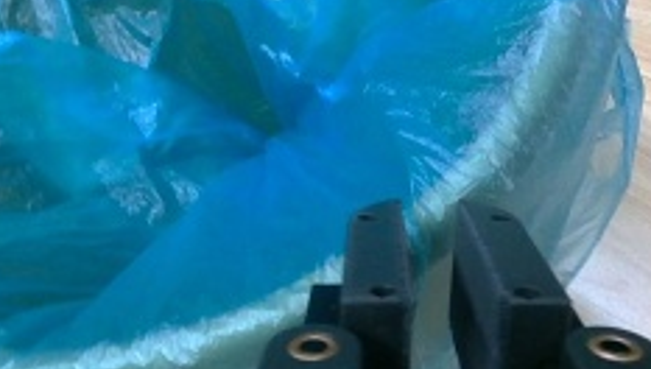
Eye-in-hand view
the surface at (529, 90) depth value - 4.4 in.
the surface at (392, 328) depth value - 2.9 in.
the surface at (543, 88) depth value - 4.4 in.
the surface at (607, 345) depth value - 2.7 in.
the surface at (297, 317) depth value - 3.8 in.
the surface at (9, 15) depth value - 9.4 in.
